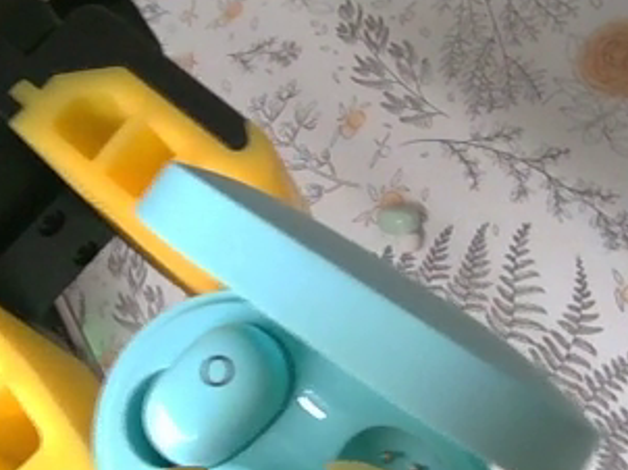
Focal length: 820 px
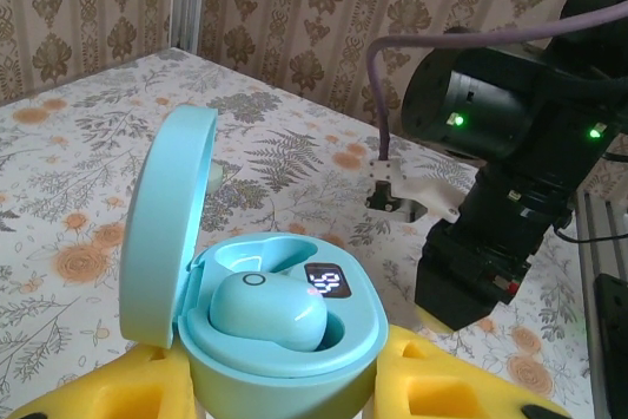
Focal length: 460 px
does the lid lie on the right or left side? left
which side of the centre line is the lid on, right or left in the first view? right
